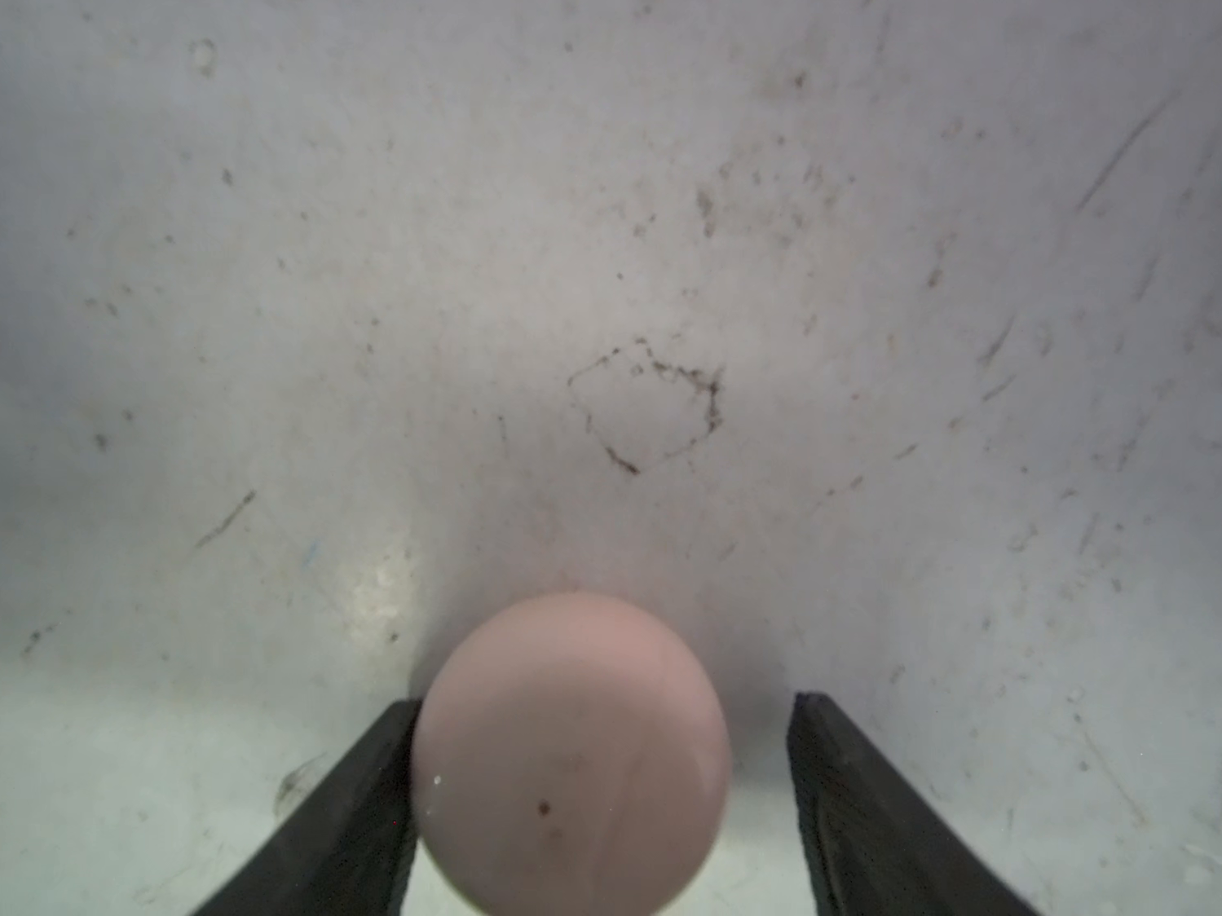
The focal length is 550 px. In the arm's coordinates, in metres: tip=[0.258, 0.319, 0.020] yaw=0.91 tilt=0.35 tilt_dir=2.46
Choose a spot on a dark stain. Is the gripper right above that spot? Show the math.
Dark stain: at (248, 499)
Going straight down, the gripper lands at: (608, 728)
Gap right in the picture ≈ -0.060 m
Gap up in the picture ≈ 0.038 m
Picture right, in the arm's axes = (cos(yaw), sin(yaw)) = (cos(0.91), sin(0.91)) = (0.614, 0.790)
Picture up, in the arm's axes = (-sin(yaw), cos(yaw)) = (-0.790, 0.614)
Move = gap right × picture right + gap up × picture up = -0.060 × (0.614, 0.790) + 0.038 × (-0.790, 0.614) = (-0.067, -0.024) m
Target = tip + move = (0.258, 0.319) + (-0.067, -0.024) = (0.191, 0.295) m
Distance to move = √((-0.067)² + (-0.024)²) = 0.071 m
Lined up (within 0.02 m)? 0.071 ≥ 0.02, so no
